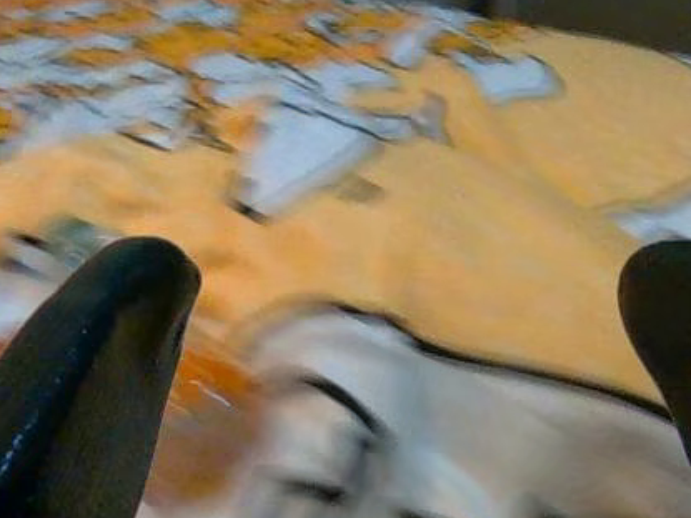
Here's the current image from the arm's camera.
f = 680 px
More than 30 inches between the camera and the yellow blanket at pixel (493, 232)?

No

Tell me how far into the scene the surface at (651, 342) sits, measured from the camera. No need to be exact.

Approx. 10 centimetres

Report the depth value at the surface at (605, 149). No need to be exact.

Approx. 49 centimetres

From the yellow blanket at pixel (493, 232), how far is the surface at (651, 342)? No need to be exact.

Approx. 22 centimetres

